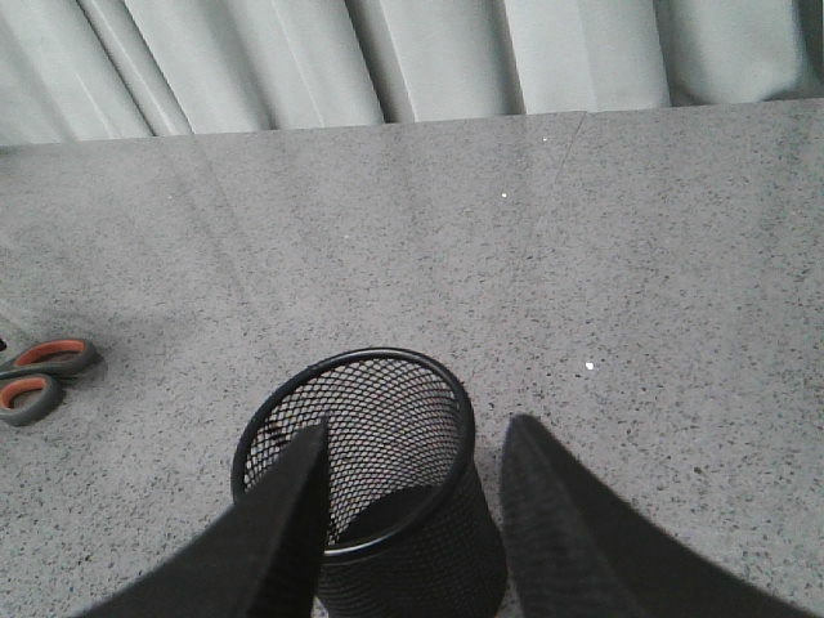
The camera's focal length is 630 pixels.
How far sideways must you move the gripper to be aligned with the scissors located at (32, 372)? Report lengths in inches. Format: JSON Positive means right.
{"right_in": -10.8}
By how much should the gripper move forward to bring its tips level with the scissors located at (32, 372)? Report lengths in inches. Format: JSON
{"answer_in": 12.5}
